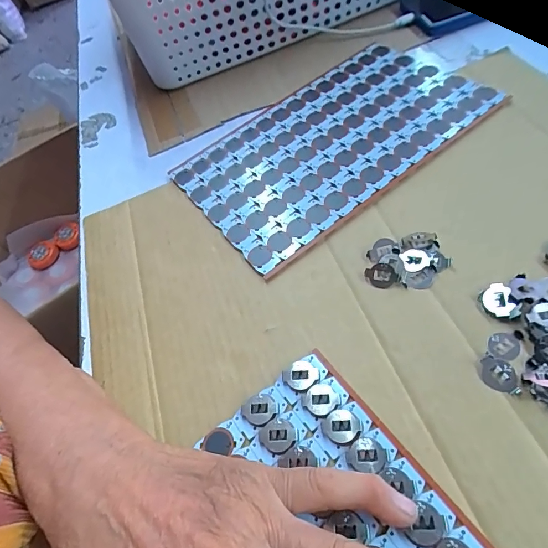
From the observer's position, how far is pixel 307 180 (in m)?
0.318

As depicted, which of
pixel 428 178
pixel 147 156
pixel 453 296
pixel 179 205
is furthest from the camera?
pixel 147 156

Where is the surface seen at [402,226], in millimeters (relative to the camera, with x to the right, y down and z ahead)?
(97, -36, 299)

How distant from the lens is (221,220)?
30.8cm

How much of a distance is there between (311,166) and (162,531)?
264mm

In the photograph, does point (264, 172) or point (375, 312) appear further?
point (264, 172)

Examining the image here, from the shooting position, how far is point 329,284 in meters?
0.265

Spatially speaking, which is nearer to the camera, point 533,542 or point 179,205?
point 533,542

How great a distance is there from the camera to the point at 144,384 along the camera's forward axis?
0.826 feet

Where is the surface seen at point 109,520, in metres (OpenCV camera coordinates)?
(-0.070, 0.105, 0.169)

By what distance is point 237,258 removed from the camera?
292mm

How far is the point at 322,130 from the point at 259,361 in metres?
0.214

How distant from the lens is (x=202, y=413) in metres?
0.234

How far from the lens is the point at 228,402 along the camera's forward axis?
0.765 feet

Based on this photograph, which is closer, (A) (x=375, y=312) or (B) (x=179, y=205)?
(A) (x=375, y=312)

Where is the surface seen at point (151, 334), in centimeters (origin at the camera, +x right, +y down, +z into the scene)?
(-8.4, 4.2, 27.2)

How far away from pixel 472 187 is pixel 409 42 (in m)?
0.200

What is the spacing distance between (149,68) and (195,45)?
60mm

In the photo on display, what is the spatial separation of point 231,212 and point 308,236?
0.224ft

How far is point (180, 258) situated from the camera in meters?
0.303

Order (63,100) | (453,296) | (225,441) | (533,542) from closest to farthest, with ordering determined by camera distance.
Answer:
(533,542) < (225,441) < (453,296) < (63,100)

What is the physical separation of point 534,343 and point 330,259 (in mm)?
128

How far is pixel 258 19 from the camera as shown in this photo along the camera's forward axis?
401 mm
